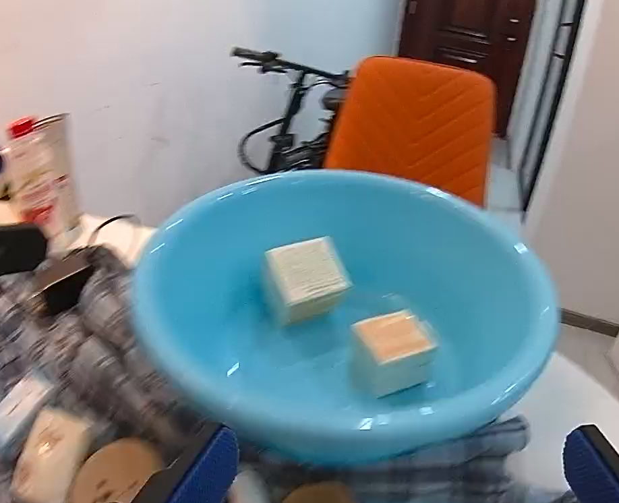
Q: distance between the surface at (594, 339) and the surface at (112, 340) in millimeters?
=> 1680
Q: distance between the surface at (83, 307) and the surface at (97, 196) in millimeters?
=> 852
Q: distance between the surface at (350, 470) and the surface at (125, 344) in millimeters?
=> 215
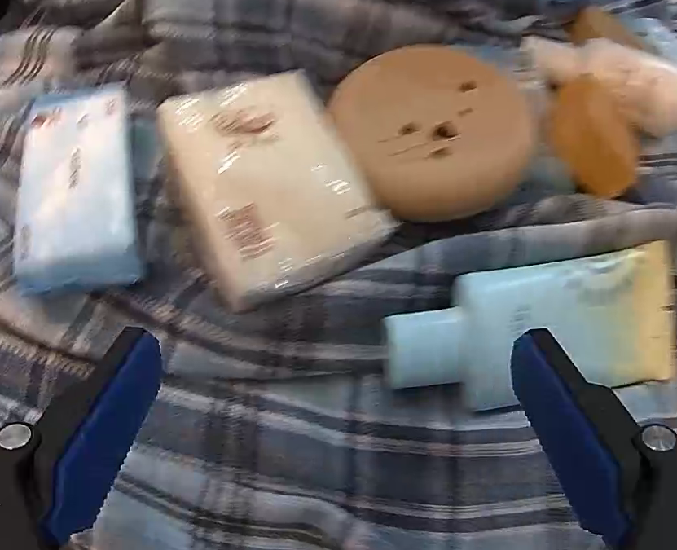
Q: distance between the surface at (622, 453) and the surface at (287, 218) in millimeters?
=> 112
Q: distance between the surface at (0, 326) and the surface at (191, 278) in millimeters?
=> 70
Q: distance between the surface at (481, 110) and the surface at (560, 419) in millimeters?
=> 124
